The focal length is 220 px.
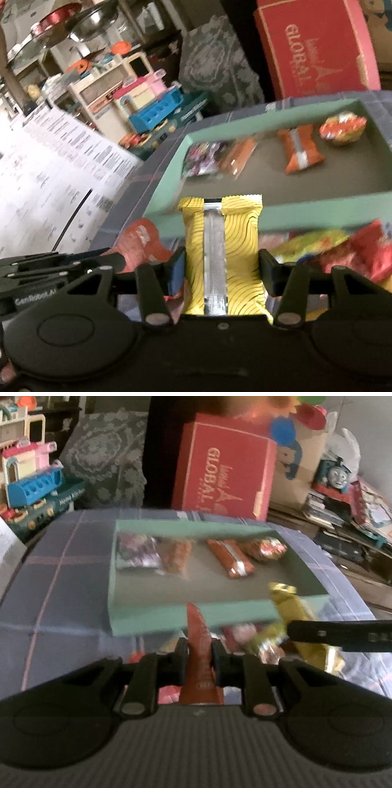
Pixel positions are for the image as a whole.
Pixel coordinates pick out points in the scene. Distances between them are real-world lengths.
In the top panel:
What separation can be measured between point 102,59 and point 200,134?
34.29 inches

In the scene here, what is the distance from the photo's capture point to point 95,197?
641 millimetres

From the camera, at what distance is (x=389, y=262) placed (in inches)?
6.36

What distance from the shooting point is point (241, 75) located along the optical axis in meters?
0.91

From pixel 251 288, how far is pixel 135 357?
8.8 cm

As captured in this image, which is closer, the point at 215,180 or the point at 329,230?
the point at 329,230

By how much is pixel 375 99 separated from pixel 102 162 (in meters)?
0.82

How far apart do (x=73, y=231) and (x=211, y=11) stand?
4.360 ft

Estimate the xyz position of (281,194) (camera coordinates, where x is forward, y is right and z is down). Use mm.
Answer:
(321, 128, -3)

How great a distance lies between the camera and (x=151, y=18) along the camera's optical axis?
1068 millimetres

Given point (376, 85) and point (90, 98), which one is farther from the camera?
point (90, 98)

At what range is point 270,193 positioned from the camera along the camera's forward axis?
1.091ft

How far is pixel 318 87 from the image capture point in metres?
0.53

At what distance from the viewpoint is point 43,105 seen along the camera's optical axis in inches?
27.09

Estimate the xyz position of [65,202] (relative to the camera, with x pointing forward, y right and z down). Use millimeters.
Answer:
(587, -393, 19)

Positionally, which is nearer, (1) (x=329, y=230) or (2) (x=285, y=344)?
(2) (x=285, y=344)

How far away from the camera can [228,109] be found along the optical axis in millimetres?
1136
